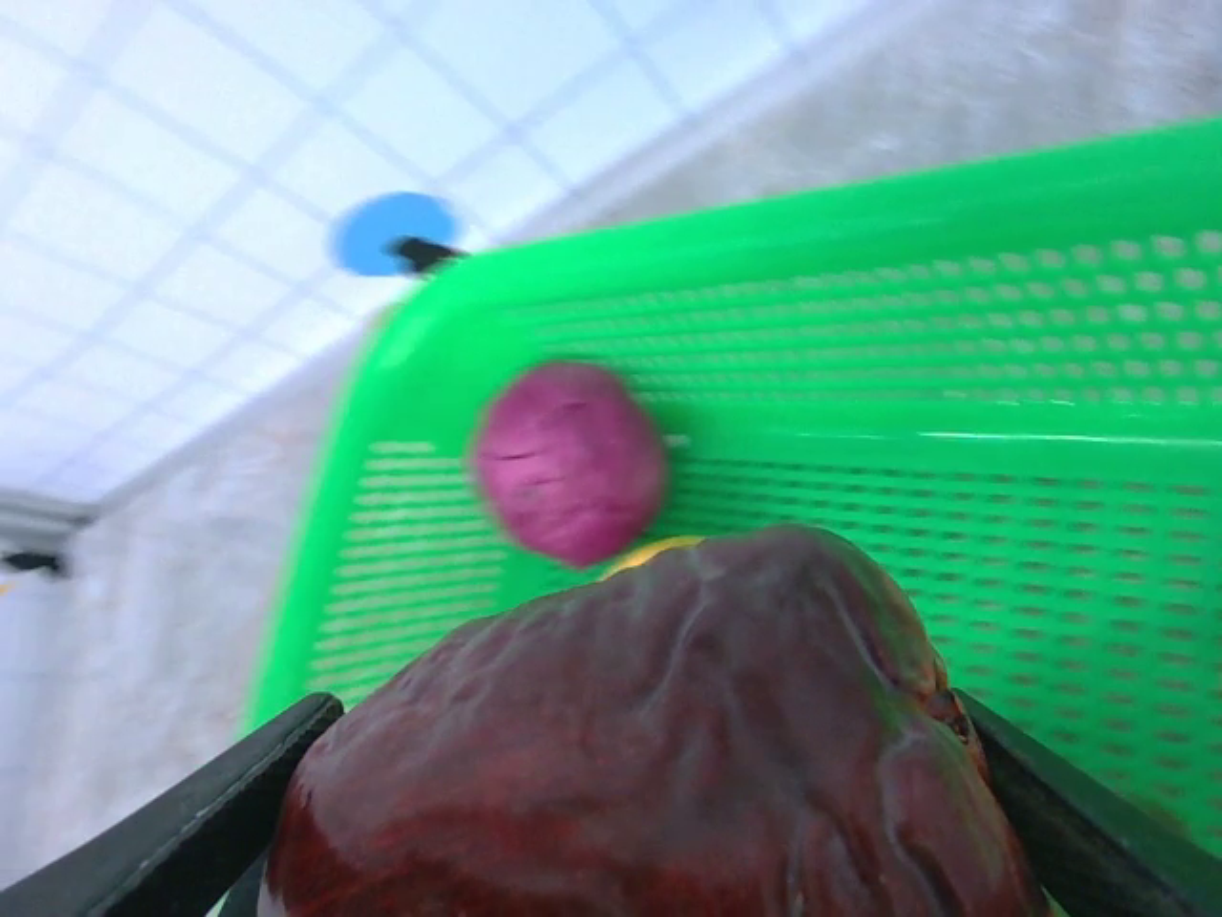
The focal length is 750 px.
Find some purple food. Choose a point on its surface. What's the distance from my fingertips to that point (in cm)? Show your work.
Where the fingertips would meet: at (634, 732), depth ≈ 9.5 cm
Purple food: at (568, 463), depth ≈ 26.1 cm
Forward = object depth − fingertip depth = 26.1 − 9.5 = 16.6 cm
Right of the fingertips ≈ -2.0 cm
Down from the fingertips ≈ -3.3 cm
Straight-line distance = √(forward² + right² + down²) = √(16.6² + (-2.0)² + (-3.3)²) = 17.0 cm
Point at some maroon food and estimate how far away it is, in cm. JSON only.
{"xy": [650, 803], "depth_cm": 6.3}
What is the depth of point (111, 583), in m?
0.641
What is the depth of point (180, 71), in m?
0.344
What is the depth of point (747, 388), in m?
0.264
